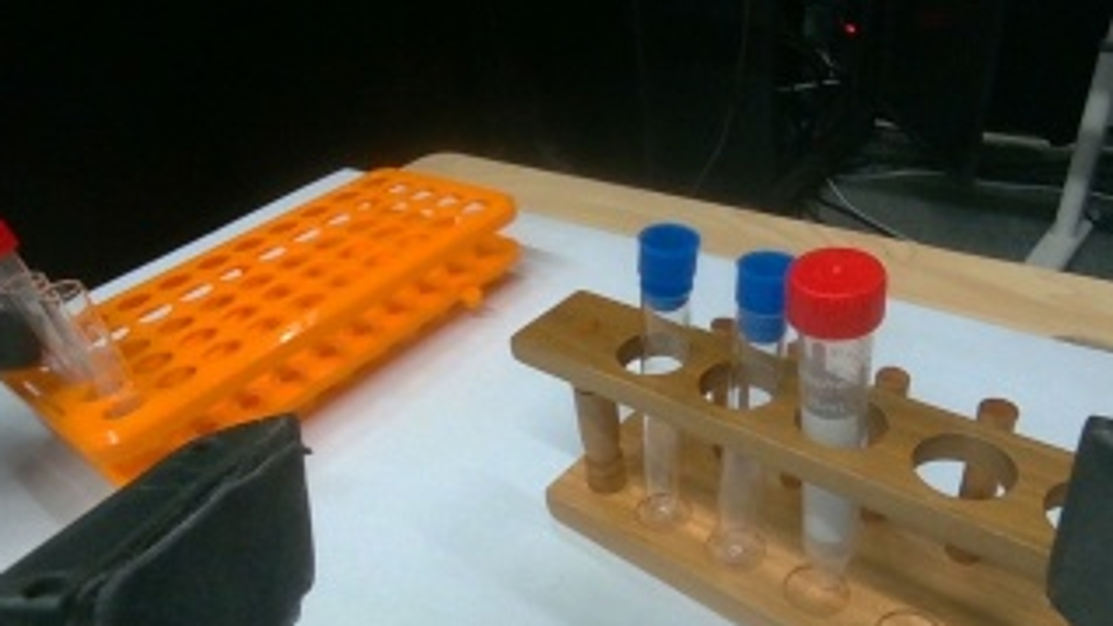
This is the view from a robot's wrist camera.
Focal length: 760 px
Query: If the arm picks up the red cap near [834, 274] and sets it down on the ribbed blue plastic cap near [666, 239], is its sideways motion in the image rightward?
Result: no
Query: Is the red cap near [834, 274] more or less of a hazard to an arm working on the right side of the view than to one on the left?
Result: more
